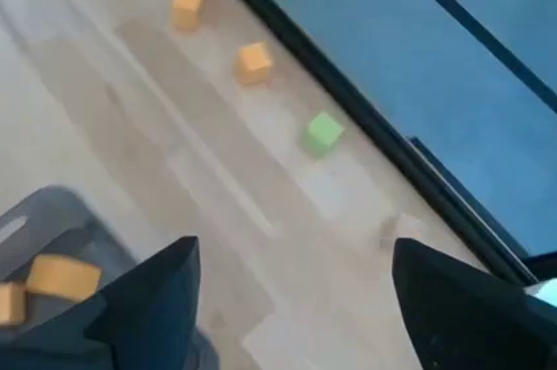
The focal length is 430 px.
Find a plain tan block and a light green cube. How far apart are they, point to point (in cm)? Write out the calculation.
Plain tan block: at (254, 62), depth ≈ 45.2 cm
Light green cube: at (324, 131), depth ≈ 43.5 cm
Offset across the image ≈ 10.3 cm
Depth offset = 45.2 - 43.5 = 1.7 cm
Distance = √(offset across the image² + depth offset²) = √(10.3² + 1.7²) = 10.4 cm
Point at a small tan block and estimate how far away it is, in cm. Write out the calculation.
Location: (62, 276)
Edge pixels: (31, 271), (97, 283)
Size in pixels = √((97 - 31)² + (283 - 271)²) = 67 px
True size ≈ 5.5 cm
Depth = focal length × true size / size in pixels = 430 × 5.5 / 67 = 35.3 cm
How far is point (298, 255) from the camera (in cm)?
41.9
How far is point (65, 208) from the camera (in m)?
0.357
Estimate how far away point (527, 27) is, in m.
1.729
